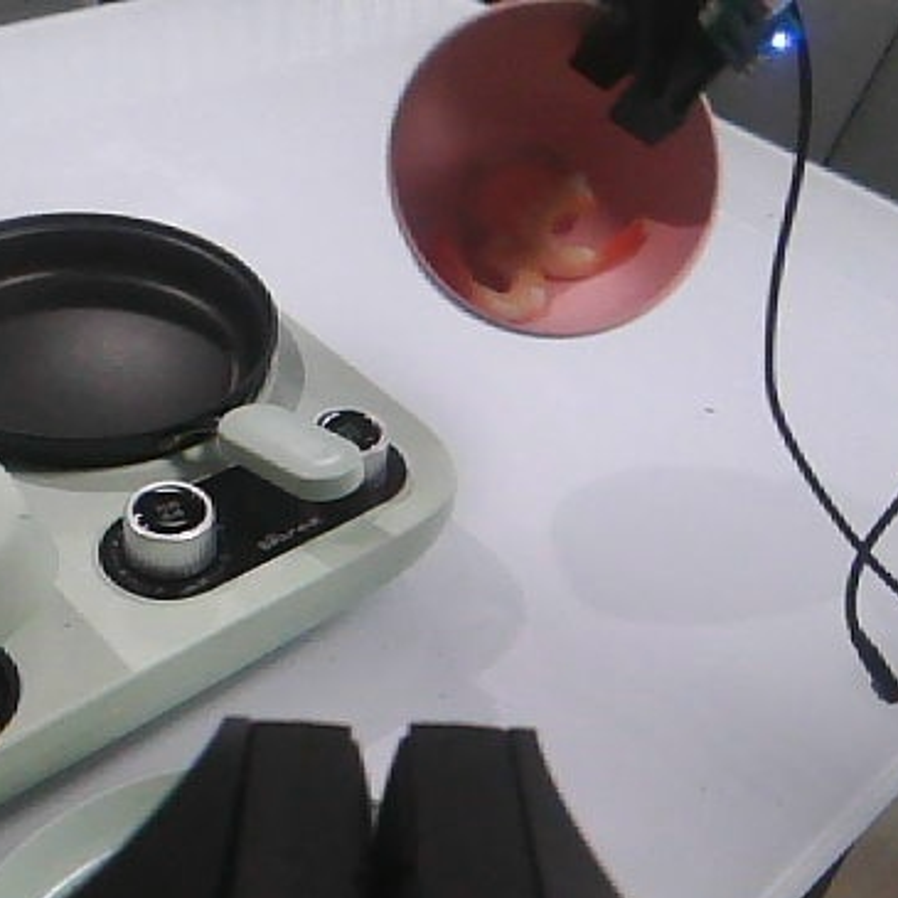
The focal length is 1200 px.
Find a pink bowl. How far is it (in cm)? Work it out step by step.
Position in the image: (495, 97)
Endpoints: (424, 64), (674, 286)
Apparent span = sqrt((674 - 424)^2 + (286 - 64)^2) = 334 px
Actual span: about 12.6 cm
Depth = focal length * actual span / apparent span = 1200 * 12.6 / 334 = 45.3 cm
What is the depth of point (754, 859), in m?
0.450
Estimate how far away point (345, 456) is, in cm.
43.3
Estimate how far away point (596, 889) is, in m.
0.087
